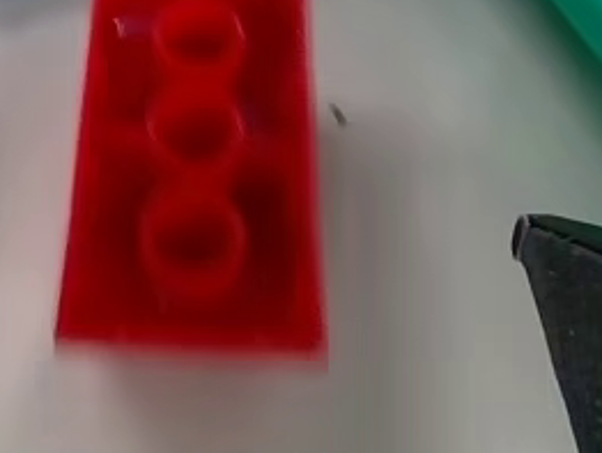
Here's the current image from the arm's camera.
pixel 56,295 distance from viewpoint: 13.0 cm
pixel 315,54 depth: 15.7 cm
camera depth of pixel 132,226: 12.3 cm
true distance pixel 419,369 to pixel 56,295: 5.3 cm
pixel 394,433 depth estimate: 12.9 cm
